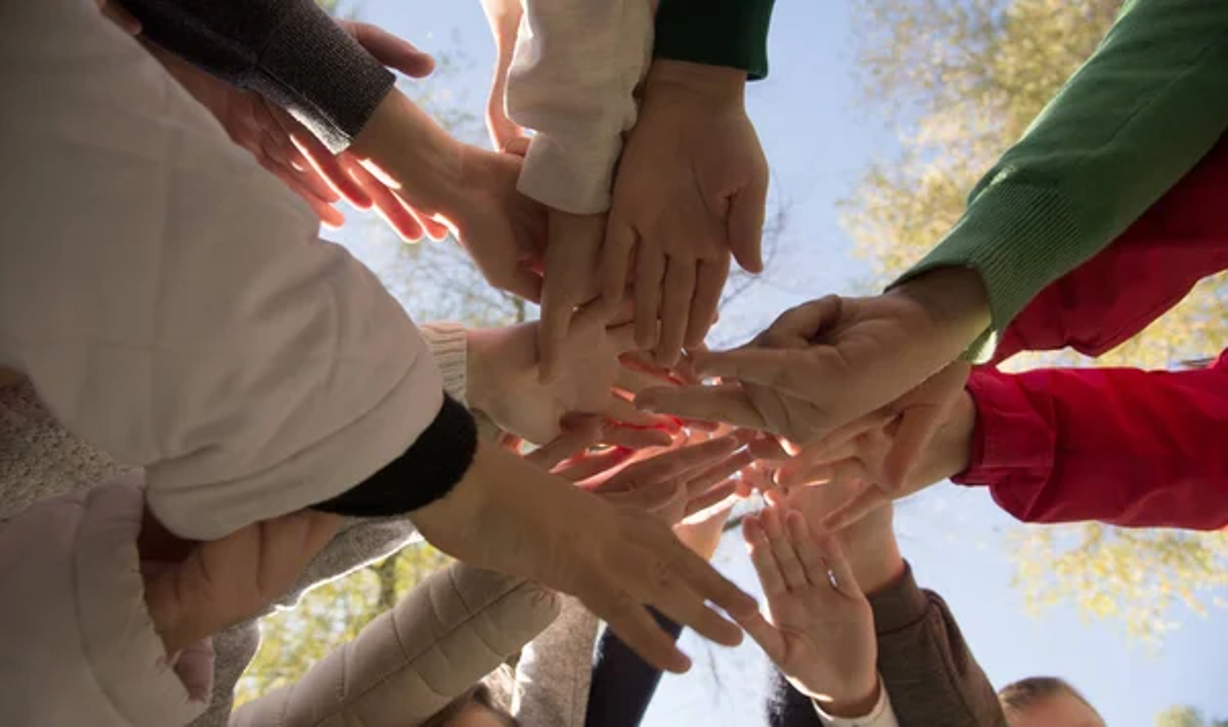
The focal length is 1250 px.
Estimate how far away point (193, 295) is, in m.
0.587
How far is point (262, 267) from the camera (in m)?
0.599
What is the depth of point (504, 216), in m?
0.920
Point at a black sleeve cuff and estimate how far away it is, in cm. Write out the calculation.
Pixel: (416, 469)
Endpoints: (351, 517), (475, 424)
Apparent size = √((475 - 351)² + (517 - 424)²) = 155 px
True size ≈ 8.0 cm
Depth = focal length · true size / apparent size = 1250 · 8.0 / 155 = 64.5 cm
